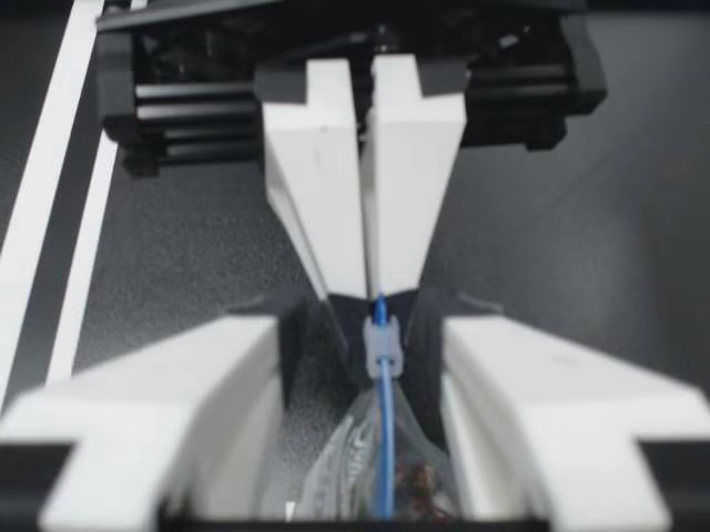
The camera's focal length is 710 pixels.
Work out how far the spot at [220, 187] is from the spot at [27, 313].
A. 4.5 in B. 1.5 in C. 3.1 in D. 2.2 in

A

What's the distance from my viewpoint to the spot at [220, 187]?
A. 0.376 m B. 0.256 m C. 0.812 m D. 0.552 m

A

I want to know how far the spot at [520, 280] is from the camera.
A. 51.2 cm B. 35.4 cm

B

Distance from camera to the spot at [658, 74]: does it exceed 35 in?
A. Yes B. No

B

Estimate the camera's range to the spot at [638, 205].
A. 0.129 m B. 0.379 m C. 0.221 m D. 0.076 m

B

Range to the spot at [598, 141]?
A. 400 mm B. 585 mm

A

